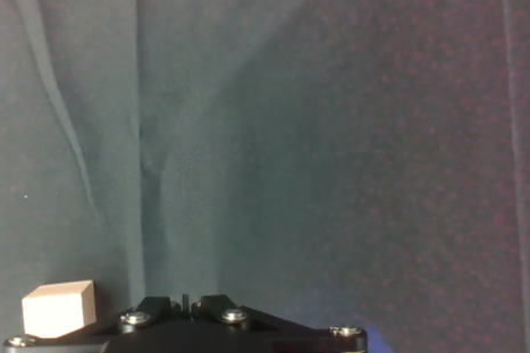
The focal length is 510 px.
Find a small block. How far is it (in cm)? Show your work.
Location: (59, 305)
Edges: (23, 314), (94, 306)
Apparent size = sqrt((94 - 23)^2 + (314 - 306)^2) = 71 px
True size: about 3.6 cm
Distance from the camera = focal length * true size / apparent size = 510 * 3.6 / 71 = 25.9 cm
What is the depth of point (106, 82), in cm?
28.5
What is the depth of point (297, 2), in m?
0.284
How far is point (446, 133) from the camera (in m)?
0.282
